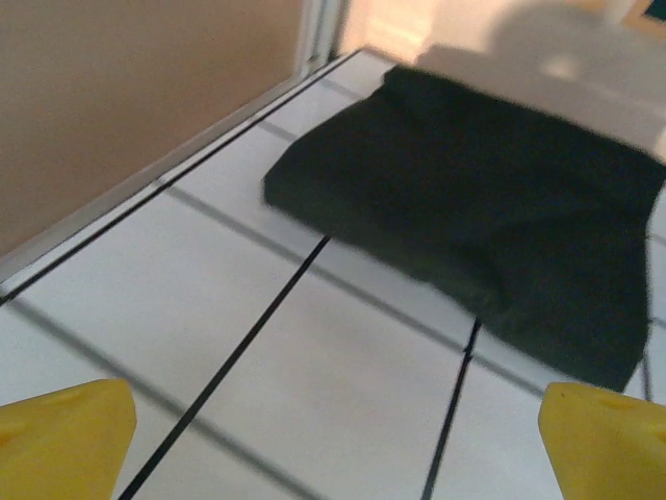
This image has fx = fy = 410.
Q: depth of the surface at x=436, y=23
Measure in centimeters. Roughly is fine. Reply in plain English.
A: In camera coordinates, the surface at x=436, y=23 has a depth of 41 cm.
Q: Identify whichever of the surface at x=524, y=131 and the surface at x=403, y=316 lies farther from the camera. Reply in plain English.
A: Between the surface at x=524, y=131 and the surface at x=403, y=316, the greater distance from the camera belongs to the surface at x=524, y=131.
Q: Checking: how far is the surface at x=329, y=238 from my camera right now (centimeters)? Roughly is fine. Reply in plain English.
A: Looking through the camera, the surface at x=329, y=238 is about 25 cm away.
Q: Could you work out the distance between the surface at x=165, y=125 and the surface at x=403, y=316 (centimeters)? Roughly is fine. Reply in plain English.
A: The distance separating the surface at x=165, y=125 and the surface at x=403, y=316 is roughly 21 cm.
Q: Quick one: depth of the surface at x=247, y=445 (centimeters)? Roughly is fine. Reply in plain English.
A: The photo places the surface at x=247, y=445 at a depth of 16 cm.
